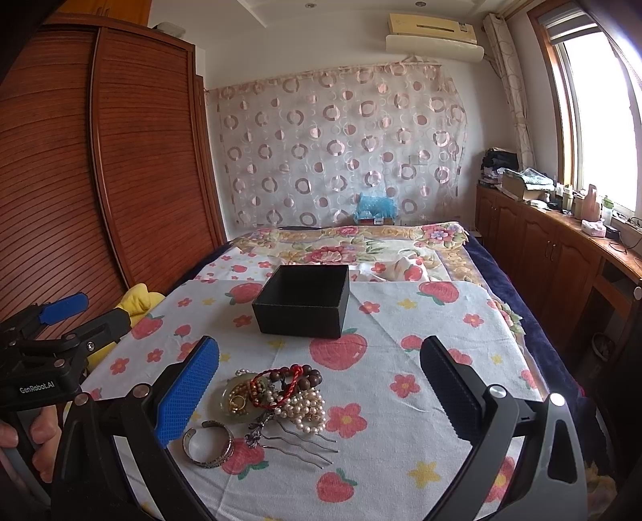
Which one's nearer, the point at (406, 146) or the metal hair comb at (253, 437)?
The metal hair comb at (253, 437).
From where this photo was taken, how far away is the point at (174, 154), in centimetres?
101.8cm.
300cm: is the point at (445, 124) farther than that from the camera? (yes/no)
No.
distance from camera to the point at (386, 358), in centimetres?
30.0cm.
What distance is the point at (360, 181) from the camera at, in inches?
81.8in.
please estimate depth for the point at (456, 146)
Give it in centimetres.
170.5cm.
